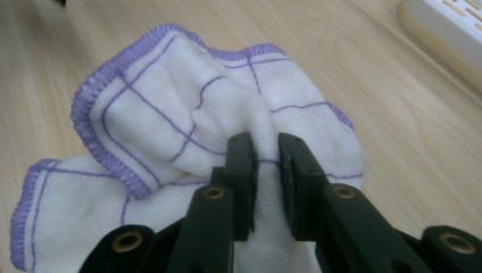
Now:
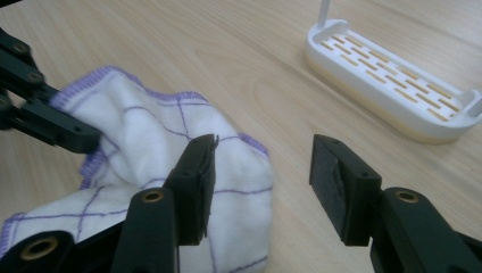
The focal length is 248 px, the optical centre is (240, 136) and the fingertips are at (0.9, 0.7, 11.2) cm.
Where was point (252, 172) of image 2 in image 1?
[346, 151]
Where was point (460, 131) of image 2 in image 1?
out of view
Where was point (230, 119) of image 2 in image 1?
[312, 78]
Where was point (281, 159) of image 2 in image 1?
[368, 139]
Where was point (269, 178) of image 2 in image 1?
[363, 161]
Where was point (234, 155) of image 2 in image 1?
[324, 127]
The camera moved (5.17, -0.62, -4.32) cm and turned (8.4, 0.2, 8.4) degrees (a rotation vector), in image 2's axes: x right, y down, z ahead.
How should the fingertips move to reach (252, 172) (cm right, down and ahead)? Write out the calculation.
In image 1: (346, 151)
Lens distortion: small
Corrected for the turn = (346, 151) rotated by (-8.4, -0.2, -8.4) degrees = (350, 172)
Disparity in x = 350 − 252 = 98 px
Pixels from centre = 350 − 240 = 110 px
Depth = (focal length × move right − pixels from centre × move ahead) ÷ disparity = (248 × 5.17 − 110 × (-4.32)) ÷ 98 = (1282.16 − (-475.2)) ÷ 98 = 1757.36 ÷ 98 = 17.9 cm
Right of the camera = (x − centre x) × depth ÷ focal length = (252 − 240) × 17.9 ÷ 248 = 0.9 cm
Down from the camera = (y − centre y) × depth ÷ focal length = (172 − 136) × 17.9 ÷ 248 = 2.6 cm
Offset = (right, down, depth) − fingertips = (0.9, 2.6, 17.9) − (0.9, 0.7, 11.2) = (0.0, 1.9, 6.7) cm
Is that point where the fingertips would close? no
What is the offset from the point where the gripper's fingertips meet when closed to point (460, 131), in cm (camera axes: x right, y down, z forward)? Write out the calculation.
In image 1: out of view, so can't triangulate
Depth ≈ 18.9 cm
Right of the camera ≈ 17.0 cm
Down from the camera ≈ -0.4 cm
Offset = (right, down, depth) − fingertips = (17.0, -0.4, 18.9) − (0.9, 0.7, 11.2) = (16.1, -1.1, 7.7) cm
Is that point where the fingertips would close? no
